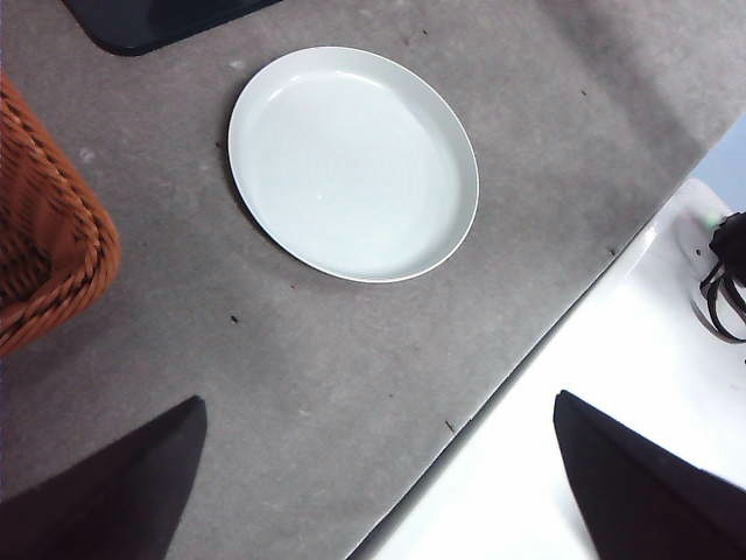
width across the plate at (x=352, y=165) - 7 inches
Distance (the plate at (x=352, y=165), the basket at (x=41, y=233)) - 8 inches
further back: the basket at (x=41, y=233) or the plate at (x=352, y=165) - the plate
